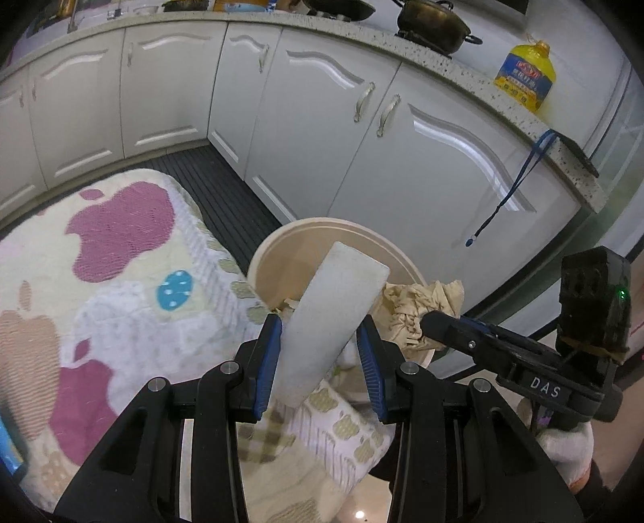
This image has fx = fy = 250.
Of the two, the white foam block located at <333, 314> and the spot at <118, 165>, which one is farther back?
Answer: The spot at <118, 165>.
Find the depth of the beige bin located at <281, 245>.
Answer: 34.0 cm.
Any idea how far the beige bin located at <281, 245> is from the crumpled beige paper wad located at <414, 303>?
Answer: 21.9 cm.
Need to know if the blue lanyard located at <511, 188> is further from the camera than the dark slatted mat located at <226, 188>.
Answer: No.
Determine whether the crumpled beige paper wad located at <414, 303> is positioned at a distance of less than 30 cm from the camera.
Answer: Yes.
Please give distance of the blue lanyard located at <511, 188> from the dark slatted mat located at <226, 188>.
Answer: 101.7 cm.
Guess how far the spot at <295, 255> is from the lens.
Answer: 38.7 cm.
